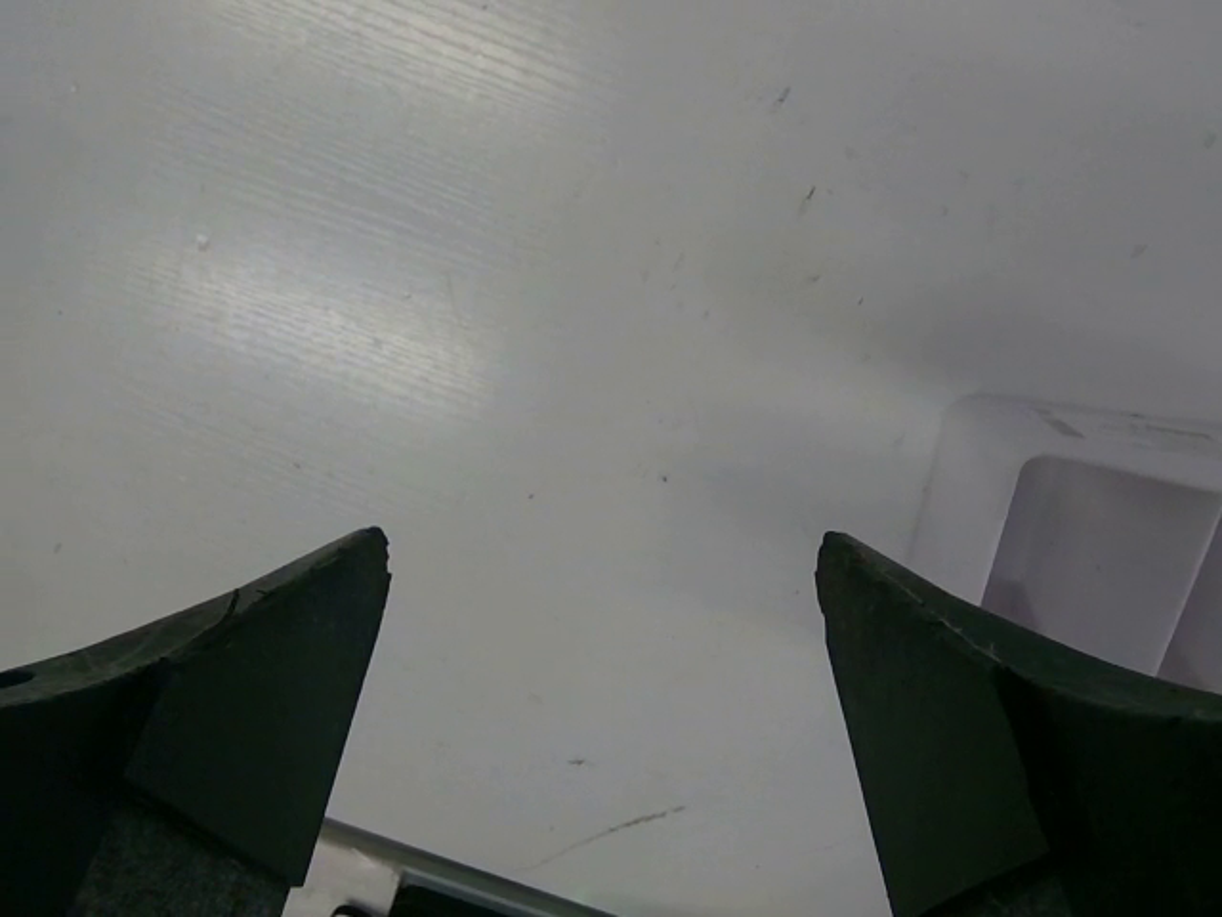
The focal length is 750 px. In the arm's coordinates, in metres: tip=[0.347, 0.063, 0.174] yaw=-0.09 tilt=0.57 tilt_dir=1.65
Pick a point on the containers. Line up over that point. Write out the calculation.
Containers: at (1089, 545)
Going straight down, the gripper lands at: (658, 377)
Offset right in the picture ≈ 0.154 m
Offset up in the picture ≈ -0.045 m
Picture right, in the arm's axes = (cos(yaw), sin(yaw)) = (cos(-0.09), sin(-0.09)) = (0.996, -0.090)
Picture up, in the arm's axes = (-sin(yaw), cos(yaw)) = (0.090, 0.996)
Move = offset right · picture right + offset up · picture up = 0.154 · (0.996, -0.090) + (-0.045) · (0.090, 0.996) = (0.149, -0.059) m
Goal = tip + move = (0.347, 0.063) + (0.149, -0.059) = (0.496, 0.004) m
Distance to move = √(0.149² + (-0.059)²) = 0.160 m
Lined up before moving (within 0.02 m)? 0.160 ≥ 0.02, so no
